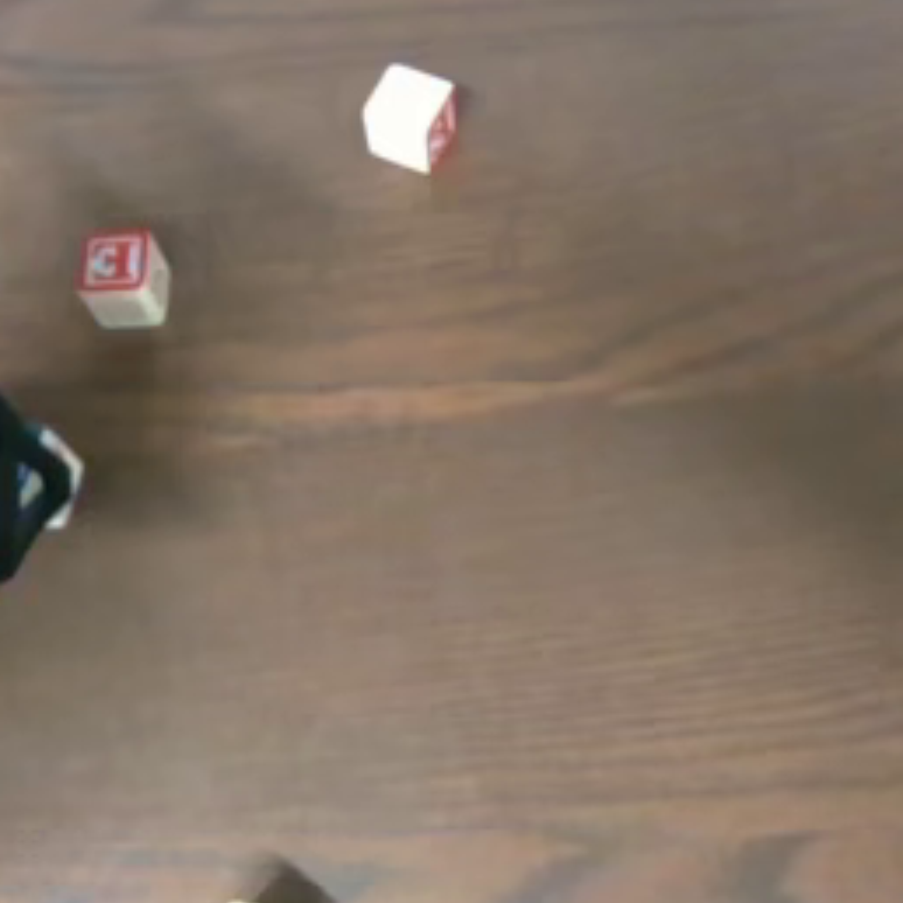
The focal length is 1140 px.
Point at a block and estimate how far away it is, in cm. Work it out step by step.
Position in the image: (411, 106)
Edge pixels: (395, 164), (425, 74)
Apparent size = √((425 − 395)² + (164 − 74)²) = 95 px
Actual size ≈ 4.0 cm
Depth = focal length × actual size ÷ apparent size = 1140 × 4.0 ÷ 95 = 48.0 cm
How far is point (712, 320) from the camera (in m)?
0.483
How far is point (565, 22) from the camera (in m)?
0.539
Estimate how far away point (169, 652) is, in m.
0.458
